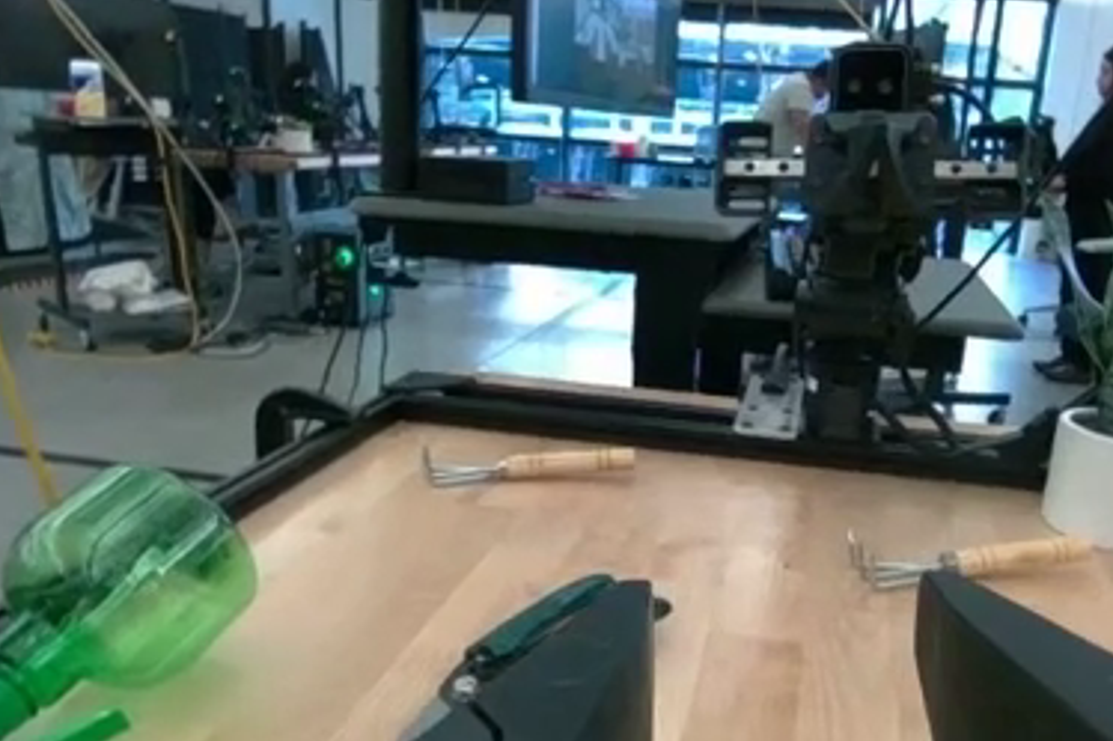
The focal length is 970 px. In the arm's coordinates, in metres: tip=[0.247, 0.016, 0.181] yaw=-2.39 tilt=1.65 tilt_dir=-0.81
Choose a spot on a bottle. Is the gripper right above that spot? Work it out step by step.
Bottle: pixel (129, 575)
Where the gripper would land: below the picture
Offset right in the picture ≈ -0.234 m
Offset up in the picture ≈ 0.262 m
Picture right, in the arm's axes = (cos(yaw), sin(yaw)) = (cos(-2.39), sin(-2.39)) = (-0.731, -0.683)
Picture up, in the arm's axes = (-sin(yaw), cos(yaw)) = (0.683, -0.731)
Move = offset right · picture right + offset up · picture up = -0.234 · (-0.731, -0.683) + 0.262 · (0.683, -0.731) = (0.350, -0.032) m
Goal = tip + move = (0.247, 0.016) + (0.350, -0.032) = (0.597, -0.016) m
Length of the move = √(0.350² + (-0.032)²) = 0.351 m
Lined up (within 0.02 m)? 0.351 ≥ 0.02, so no
